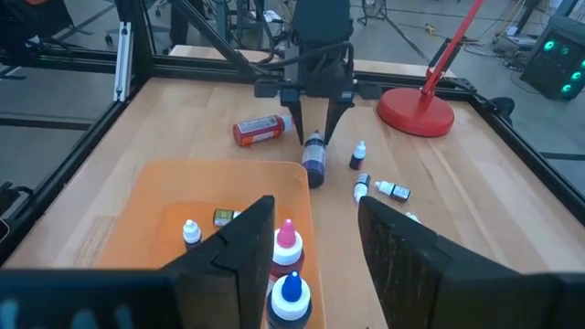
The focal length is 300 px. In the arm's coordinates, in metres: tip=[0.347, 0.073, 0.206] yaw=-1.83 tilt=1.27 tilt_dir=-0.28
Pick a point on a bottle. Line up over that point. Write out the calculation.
Bottle: pixel (254, 131)
Spot straight below the gripper: below the picture
Gap right in the picture ~ -0.061 m
Gap up in the picture ~ 0.326 m
Picture right, in the arm's axes = (cos(yaw), sin(yaw)) = (cos(-1.83), sin(-1.83)) = (-0.256, -0.967)
Picture up, in the arm's axes = (-sin(yaw), cos(yaw)) = (0.967, -0.256)
Move = gap right * picture right + gap up * picture up = -0.061 * (-0.256, -0.967) + 0.326 * (0.967, -0.256) = (0.331, -0.024) m
Target = tip + move = (0.347, 0.073) + (0.331, -0.024) = (0.678, 0.049) m
Distance to move = sqrt(0.331**2 + (-0.024)**2) = 0.332 m
Already lined up (within 0.02 m)? 0.332 >= 0.02, so no
